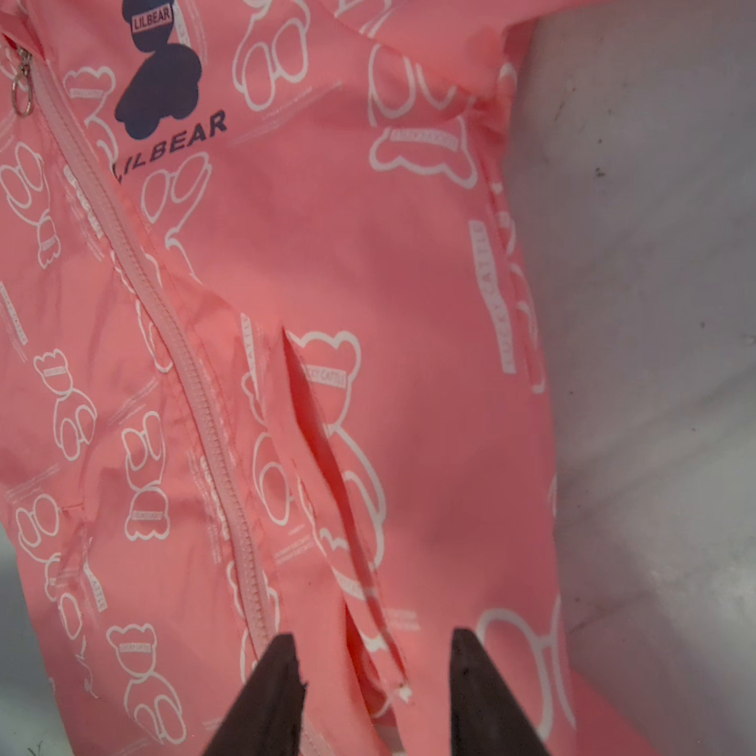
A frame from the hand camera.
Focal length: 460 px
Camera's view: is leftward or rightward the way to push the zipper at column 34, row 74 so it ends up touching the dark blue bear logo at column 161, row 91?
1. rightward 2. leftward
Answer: 1.
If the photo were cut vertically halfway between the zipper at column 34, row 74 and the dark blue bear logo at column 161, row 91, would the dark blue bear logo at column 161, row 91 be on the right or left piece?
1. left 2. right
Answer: 2.
